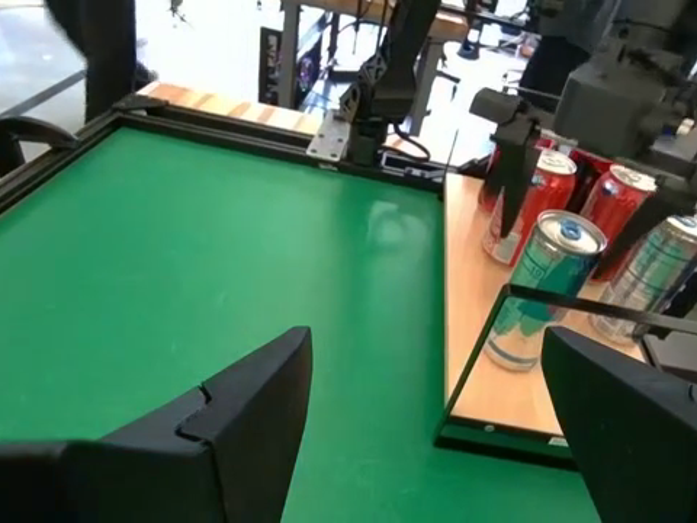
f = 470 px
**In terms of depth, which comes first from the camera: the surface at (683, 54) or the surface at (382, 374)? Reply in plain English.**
I'd say the surface at (683, 54).

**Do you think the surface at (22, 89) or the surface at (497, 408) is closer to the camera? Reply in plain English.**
The closer one is the surface at (497, 408).

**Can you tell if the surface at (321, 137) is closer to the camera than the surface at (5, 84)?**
yes

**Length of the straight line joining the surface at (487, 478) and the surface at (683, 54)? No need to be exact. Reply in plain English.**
Straight line: 336 mm.

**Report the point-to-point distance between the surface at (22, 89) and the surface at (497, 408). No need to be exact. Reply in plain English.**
Around 2910 mm, point to point.

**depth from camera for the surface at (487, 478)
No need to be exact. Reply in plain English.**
Close to 371 mm.

